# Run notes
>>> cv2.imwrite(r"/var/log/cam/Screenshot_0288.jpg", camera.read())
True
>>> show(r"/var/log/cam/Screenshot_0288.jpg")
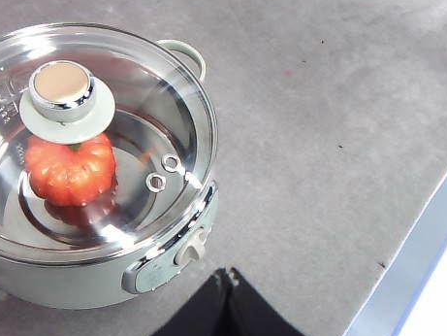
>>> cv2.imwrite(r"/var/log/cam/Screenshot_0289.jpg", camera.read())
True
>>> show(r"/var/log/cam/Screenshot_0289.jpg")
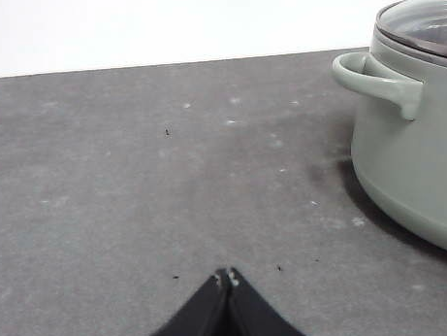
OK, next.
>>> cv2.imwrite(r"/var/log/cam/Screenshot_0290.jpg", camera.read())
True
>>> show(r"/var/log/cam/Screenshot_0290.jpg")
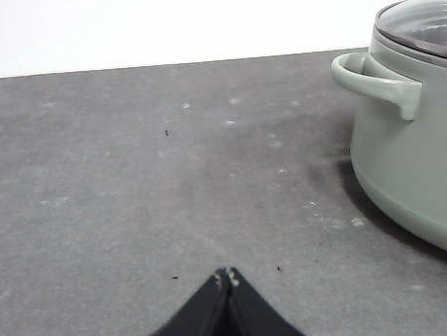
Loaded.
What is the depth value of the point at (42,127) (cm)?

approximately 55.3cm

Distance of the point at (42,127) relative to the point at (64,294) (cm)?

approximately 31.5cm

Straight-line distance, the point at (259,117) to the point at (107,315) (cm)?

approximately 33.4cm

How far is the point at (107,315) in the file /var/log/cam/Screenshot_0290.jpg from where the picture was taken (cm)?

approximately 27.5cm

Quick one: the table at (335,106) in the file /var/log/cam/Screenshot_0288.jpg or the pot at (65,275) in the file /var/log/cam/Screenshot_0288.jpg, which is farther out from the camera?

the table

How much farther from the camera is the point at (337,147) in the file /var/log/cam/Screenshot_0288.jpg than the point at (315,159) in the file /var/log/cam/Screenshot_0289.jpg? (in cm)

13.2cm

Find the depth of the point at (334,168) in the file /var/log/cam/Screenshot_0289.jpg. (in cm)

approximately 42.5cm

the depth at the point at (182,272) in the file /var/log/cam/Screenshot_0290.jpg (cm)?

approximately 30.7cm

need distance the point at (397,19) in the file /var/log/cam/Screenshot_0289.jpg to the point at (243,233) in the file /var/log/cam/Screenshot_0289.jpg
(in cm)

approximately 20.7cm

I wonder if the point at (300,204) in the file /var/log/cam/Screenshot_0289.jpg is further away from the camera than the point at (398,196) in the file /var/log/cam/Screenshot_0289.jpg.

yes

